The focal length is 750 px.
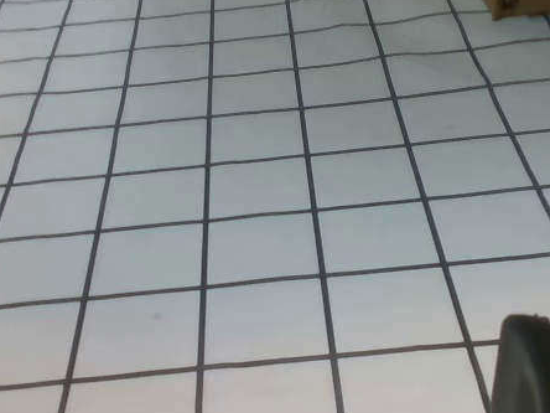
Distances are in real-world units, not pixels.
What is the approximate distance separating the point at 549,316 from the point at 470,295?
2.8cm

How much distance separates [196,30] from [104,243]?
0.606 feet

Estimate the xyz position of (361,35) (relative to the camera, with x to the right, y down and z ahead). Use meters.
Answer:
(0.050, -0.099, 0.436)

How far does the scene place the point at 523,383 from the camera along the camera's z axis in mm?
100

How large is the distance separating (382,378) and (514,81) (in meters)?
0.196

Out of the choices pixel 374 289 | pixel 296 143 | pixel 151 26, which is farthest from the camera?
pixel 151 26

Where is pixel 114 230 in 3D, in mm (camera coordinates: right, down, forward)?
(-71, 10, 329)

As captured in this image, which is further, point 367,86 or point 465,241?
point 367,86

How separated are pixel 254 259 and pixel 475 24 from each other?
0.215m

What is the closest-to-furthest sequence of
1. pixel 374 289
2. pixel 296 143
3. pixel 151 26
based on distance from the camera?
pixel 374 289
pixel 296 143
pixel 151 26

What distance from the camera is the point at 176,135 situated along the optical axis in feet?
1.244

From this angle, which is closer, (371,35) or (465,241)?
(465,241)

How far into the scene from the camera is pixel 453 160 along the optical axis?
345 millimetres

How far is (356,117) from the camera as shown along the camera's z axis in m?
0.377

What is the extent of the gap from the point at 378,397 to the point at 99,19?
0.326 m

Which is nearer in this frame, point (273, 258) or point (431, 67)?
point (273, 258)

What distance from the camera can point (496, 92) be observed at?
0.381 metres

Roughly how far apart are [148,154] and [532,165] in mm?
180

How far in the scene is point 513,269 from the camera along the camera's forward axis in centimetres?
29.3

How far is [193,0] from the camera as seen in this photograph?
0.489m

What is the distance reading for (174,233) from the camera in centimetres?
32.5

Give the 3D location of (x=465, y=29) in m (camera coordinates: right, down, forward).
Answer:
(0.107, -0.100, 0.429)

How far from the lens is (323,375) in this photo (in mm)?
264
